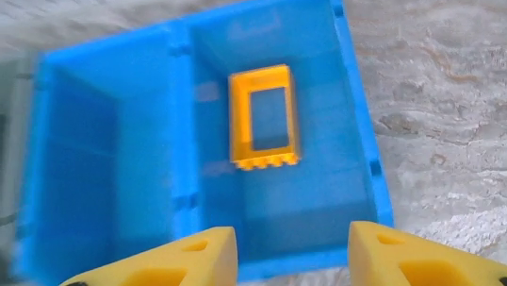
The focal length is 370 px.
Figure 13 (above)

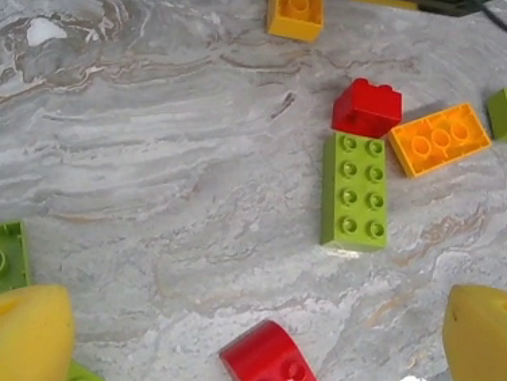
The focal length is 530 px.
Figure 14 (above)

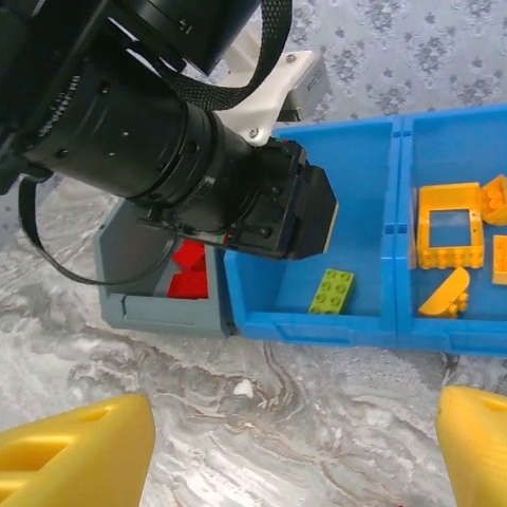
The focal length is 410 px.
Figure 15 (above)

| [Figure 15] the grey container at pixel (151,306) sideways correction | left: 14.7 centimeters |
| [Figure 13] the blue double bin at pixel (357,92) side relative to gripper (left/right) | right |
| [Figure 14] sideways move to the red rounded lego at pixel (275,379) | right: 0.9 centimeters |
